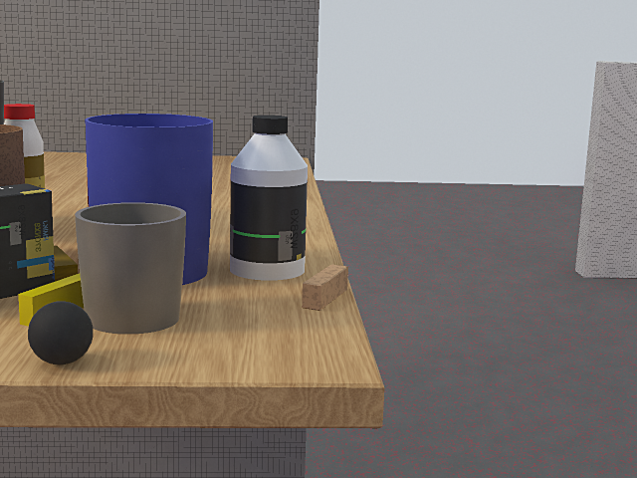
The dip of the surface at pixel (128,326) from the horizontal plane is 85°.
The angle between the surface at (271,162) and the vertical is 37°.
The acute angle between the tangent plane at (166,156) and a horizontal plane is 89°.
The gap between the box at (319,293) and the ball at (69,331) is 177 mm.
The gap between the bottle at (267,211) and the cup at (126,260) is 98 mm.
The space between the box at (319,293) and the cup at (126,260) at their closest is 93 mm.
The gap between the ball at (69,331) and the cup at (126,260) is 39 mm.
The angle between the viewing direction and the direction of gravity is 76°.
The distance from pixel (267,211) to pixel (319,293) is 102 mm.
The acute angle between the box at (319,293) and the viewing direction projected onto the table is 21°.
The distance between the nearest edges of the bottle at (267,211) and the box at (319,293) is 41 mm.
